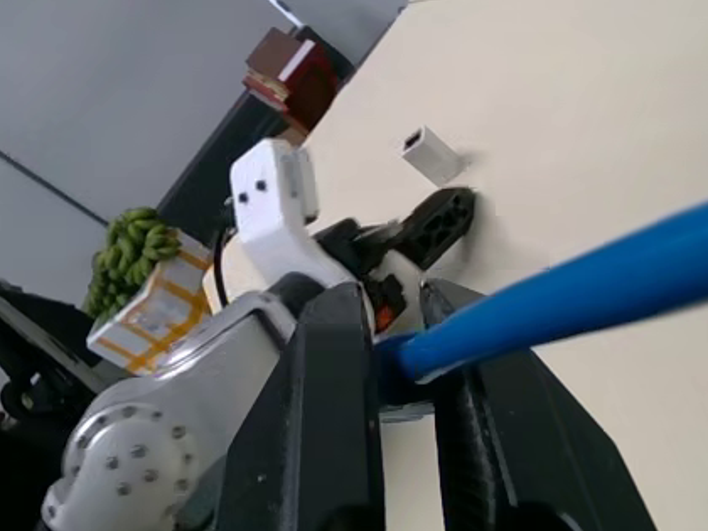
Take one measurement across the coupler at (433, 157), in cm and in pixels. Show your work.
True size ≈ 4.3 cm
Endpoints: (407, 136), (457, 176)
Size in pixels = √((457 - 407)² + (176 - 136)²) = 64 px
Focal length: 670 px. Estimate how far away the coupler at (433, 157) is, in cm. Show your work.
Distance from the camera = focal length × true size / size in pixels = 670 × 4.3 / 64 = 45.0 cm
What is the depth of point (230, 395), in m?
0.270
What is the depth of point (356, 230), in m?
0.355
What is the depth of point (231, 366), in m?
0.273
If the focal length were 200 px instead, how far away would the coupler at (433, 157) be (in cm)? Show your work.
Distance from the camera = focal length × true size / size in pixels = 200 × 4.3 / 64 = 13.4 cm
